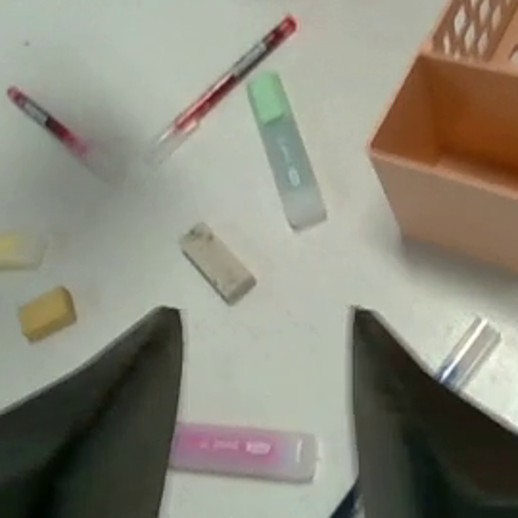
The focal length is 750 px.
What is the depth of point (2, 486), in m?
0.063
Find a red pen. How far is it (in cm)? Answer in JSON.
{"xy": [188, 119], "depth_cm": 51.6}
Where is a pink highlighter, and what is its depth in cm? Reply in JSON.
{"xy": [206, 449], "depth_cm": 39.2}
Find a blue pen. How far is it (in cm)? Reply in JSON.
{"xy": [482, 336], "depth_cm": 38.7}
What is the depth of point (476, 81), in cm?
36.9
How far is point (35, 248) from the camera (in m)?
0.506
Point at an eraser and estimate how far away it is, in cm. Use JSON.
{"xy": [206, 250], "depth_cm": 45.4}
